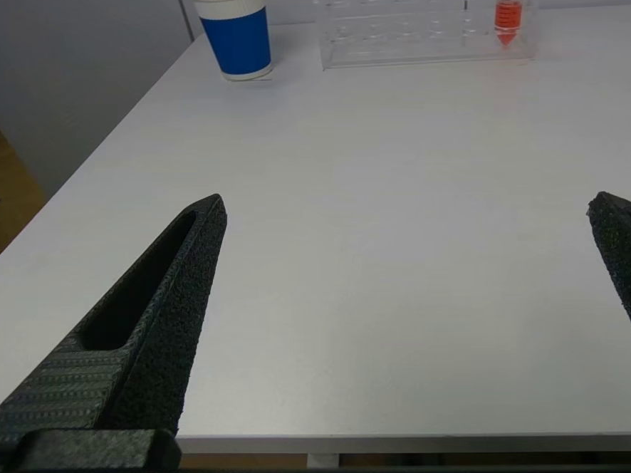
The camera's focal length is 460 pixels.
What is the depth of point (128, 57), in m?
0.77
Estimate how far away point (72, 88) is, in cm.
81.2
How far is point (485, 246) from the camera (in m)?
0.29
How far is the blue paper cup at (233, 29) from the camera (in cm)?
49.0
